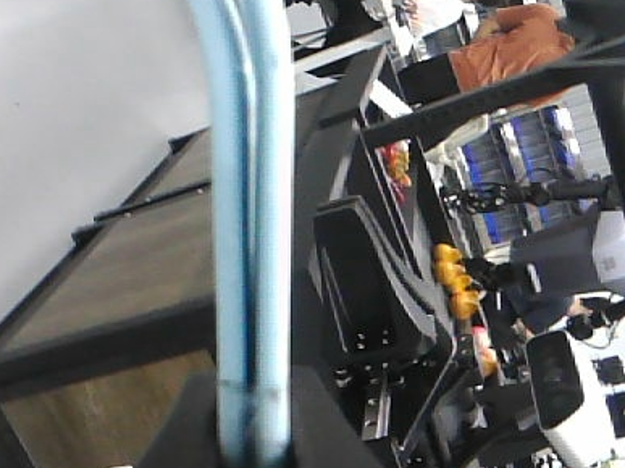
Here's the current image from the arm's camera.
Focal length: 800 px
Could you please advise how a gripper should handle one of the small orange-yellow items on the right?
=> Grasp it gently around its sides and lift it slowly, avoiding the neighbouring items.
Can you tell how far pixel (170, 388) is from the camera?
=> Close to 123 centimetres.
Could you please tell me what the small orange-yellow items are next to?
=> A black bin or tray
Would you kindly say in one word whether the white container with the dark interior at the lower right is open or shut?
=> Open
